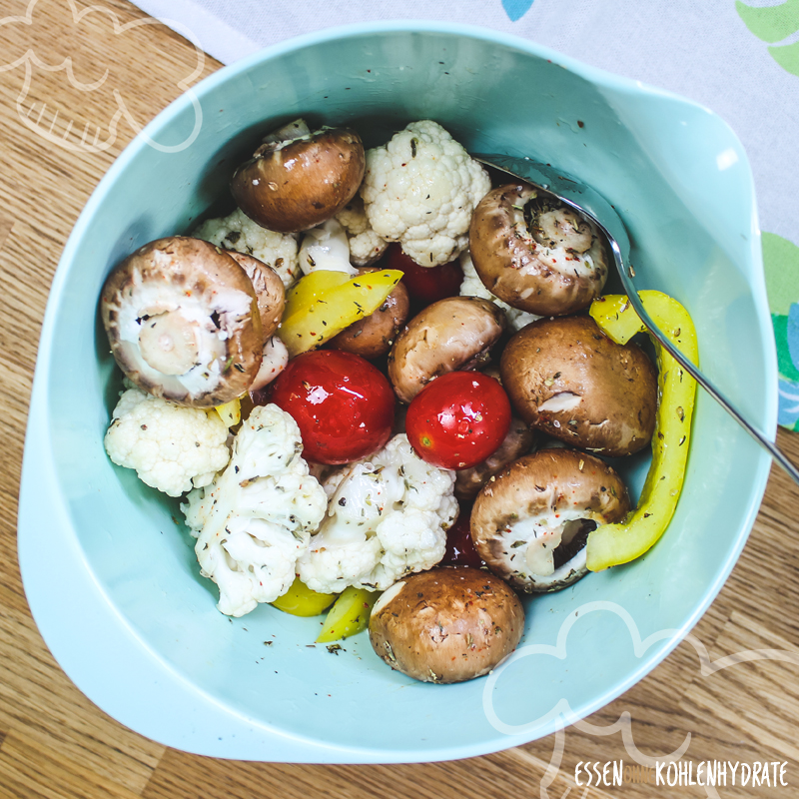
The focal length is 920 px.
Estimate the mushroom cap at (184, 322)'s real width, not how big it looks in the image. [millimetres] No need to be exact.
Around 50 millimetres
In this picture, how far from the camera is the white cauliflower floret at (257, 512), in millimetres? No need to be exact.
Around 284 millimetres
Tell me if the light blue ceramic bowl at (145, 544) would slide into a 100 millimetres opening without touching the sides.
No
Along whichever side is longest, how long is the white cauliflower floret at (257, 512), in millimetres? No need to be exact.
Around 65 millimetres
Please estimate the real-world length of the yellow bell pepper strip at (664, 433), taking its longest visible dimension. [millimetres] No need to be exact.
Around 78 millimetres
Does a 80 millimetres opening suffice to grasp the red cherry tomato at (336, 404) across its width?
Yes
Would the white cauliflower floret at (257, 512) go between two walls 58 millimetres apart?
Yes
